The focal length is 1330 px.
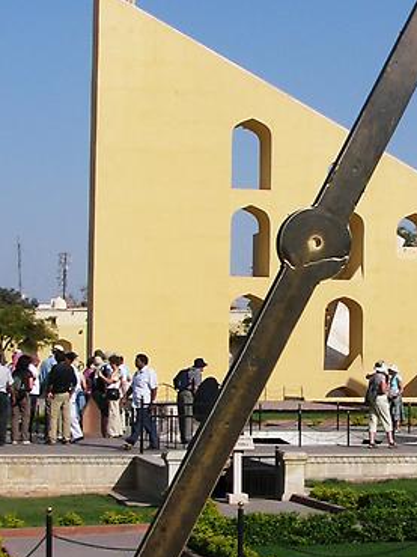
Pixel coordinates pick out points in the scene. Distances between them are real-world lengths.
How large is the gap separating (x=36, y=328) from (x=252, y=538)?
3432 cm

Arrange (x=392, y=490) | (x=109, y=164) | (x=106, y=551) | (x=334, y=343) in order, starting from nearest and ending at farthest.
(x=106, y=551) → (x=392, y=490) → (x=109, y=164) → (x=334, y=343)

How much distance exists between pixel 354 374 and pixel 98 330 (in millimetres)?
5399

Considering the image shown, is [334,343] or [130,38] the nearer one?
[130,38]

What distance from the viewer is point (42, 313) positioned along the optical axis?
58.9 metres

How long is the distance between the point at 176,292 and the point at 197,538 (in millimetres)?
13922

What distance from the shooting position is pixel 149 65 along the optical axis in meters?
23.9

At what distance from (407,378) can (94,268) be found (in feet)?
22.5

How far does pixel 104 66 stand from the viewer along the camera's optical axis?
23701 millimetres

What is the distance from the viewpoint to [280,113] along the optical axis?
80.9ft

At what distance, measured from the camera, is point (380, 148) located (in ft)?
10.1

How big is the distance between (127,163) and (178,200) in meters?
1.13

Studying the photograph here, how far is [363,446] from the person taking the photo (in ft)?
52.6

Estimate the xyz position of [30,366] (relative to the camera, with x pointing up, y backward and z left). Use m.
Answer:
(-1.06, -16.16, 2.13)

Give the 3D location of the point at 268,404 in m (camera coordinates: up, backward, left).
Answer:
(-2.31, -24.40, -1.11)

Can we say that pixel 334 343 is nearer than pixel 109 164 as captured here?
No

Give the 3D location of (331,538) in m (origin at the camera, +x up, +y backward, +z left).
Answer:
(-2.07, -10.51, -0.98)

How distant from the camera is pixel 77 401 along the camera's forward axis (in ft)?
53.6

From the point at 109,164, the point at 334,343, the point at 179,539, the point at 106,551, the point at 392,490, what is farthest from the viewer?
the point at 334,343

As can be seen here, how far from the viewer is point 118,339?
23.7 m

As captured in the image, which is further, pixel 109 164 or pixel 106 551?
pixel 109 164

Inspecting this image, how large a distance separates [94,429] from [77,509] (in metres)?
4.70

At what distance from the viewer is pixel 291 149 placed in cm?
2465
